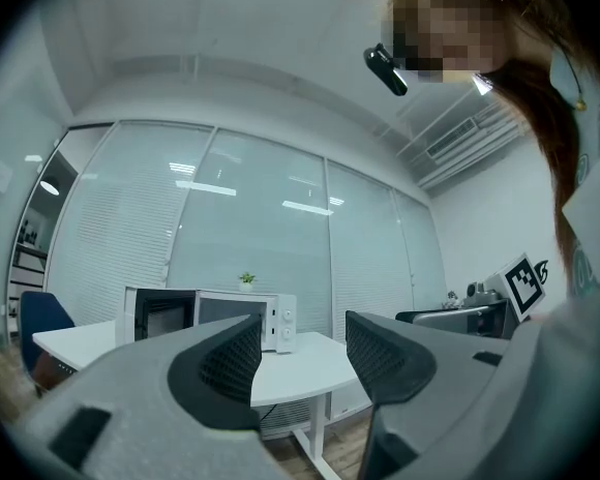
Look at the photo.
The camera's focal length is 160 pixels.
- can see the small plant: yes
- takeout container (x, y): not in view
